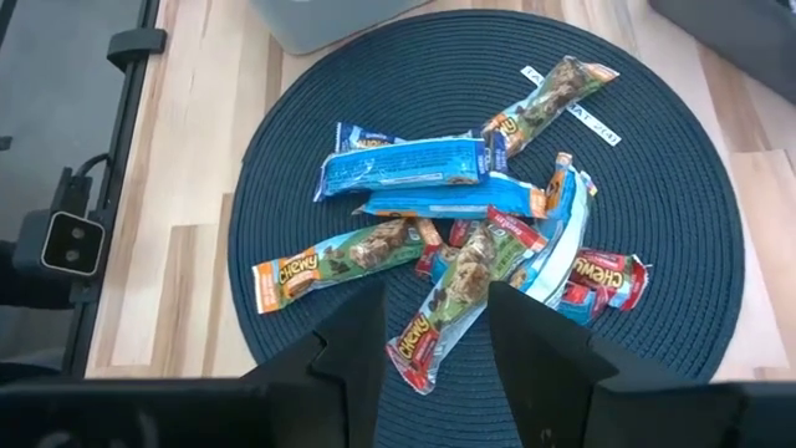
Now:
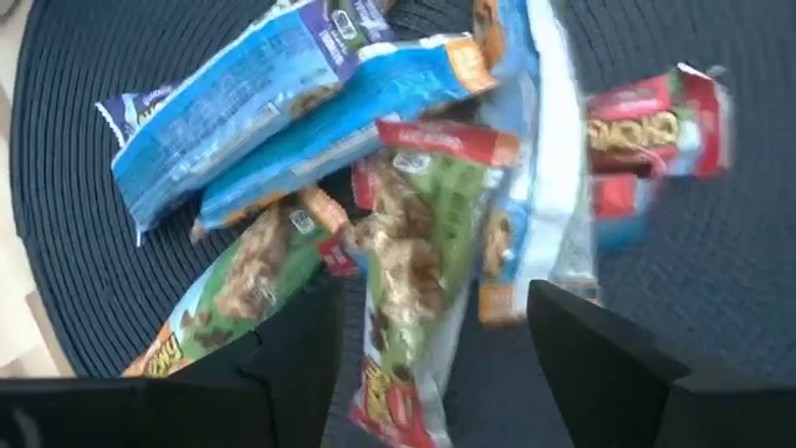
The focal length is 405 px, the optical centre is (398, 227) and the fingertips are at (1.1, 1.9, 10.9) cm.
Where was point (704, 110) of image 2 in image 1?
[637, 281]
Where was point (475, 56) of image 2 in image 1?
[542, 201]
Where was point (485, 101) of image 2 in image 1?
[536, 223]
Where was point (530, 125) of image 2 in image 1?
[554, 240]
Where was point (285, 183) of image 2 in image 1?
[421, 210]
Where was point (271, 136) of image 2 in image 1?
[430, 185]
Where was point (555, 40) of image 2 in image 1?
[581, 212]
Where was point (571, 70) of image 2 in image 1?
[582, 228]
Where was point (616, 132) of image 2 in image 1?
[591, 269]
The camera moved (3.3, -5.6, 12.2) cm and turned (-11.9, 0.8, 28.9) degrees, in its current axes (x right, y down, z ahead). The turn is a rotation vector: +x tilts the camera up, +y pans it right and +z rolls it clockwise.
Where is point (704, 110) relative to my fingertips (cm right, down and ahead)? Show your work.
Same point in image 1: (637, 281)
Lens distortion: small
Without the rotation = (637, 281) rotated by (11.9, -0.8, -28.9) degrees = (611, 77)
Parallax in x = 611 - 704 = -93 px
Pixels from centre = 611 - 398 = 213 px
Depth = (focal length · move right - pixels from centre · move ahead) / parallax = (405 · 3.3 - 213 · 12.2) / (-93) = (1336.5 - 2598.6) / (-93) = -1262.1 / (-93) = 13.6 cm
Right of the camera = (x - centre x) · depth / focal length = (704 - 398) · 13.6 / 405 = 10.3 cm
Down from the camera = (y - centre y) · depth / focal length = (110 - 227) · 13.6 / 405 = -3.9 cm
From the fingertips = (right, down, depth) - fingertips = (10.3, -3.9, 13.6) - (1.1, 1.9, 10.9) = (9.2, -5.8, 2.7) cm
Between the fingers? no
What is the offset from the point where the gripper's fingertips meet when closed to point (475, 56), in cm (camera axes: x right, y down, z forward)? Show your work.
Same point in image 1: (542, 201)
Lens distortion: small, but there's too little parallax to triangulate reliably
Depth ≈ 13.5 cm
Right of the camera = (x - centre x) · depth / focal length = (475 - 398) · 13.5 / 405 = 2.6 cm
Down from the camera = (y - centre y) · depth / focal length = (56 - 227) · 13.5 / 405 = -5.7 cm
From the fingertips = (right, down, depth) - fingertips = (2.6, -5.7, 13.5) - (1.1, 1.9, 10.9) = (1.5, -7.6, 2.6) cm
Between the fingers? no
